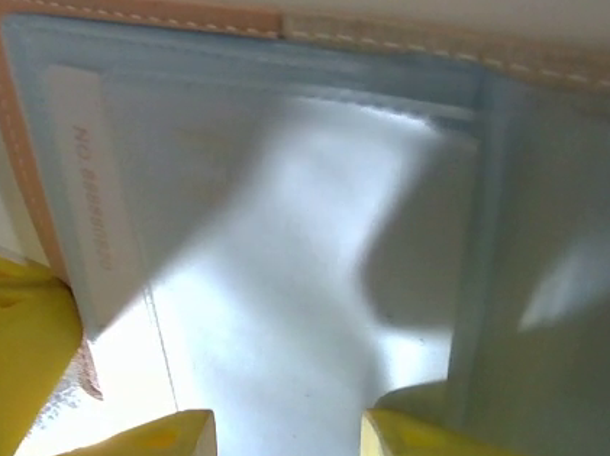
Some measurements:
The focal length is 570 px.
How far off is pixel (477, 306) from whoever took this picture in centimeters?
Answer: 8.1
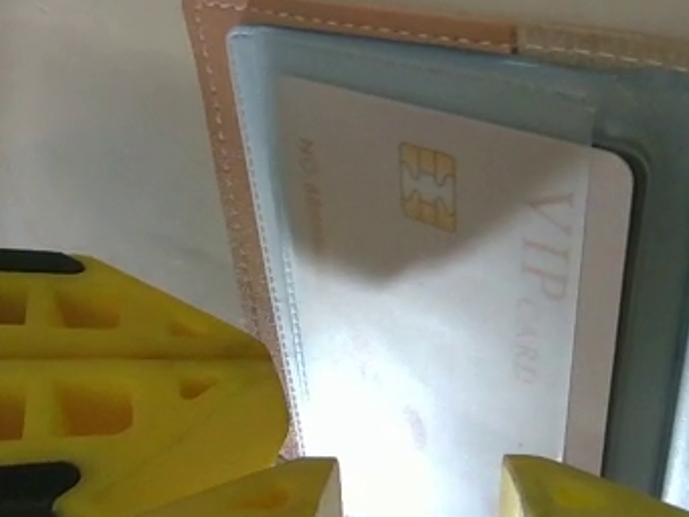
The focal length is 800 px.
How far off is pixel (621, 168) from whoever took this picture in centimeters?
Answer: 8.5
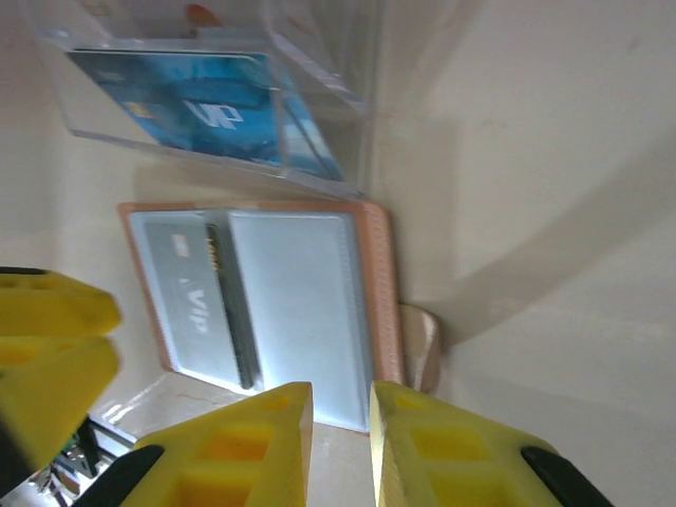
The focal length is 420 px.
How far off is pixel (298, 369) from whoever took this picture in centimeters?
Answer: 18.0
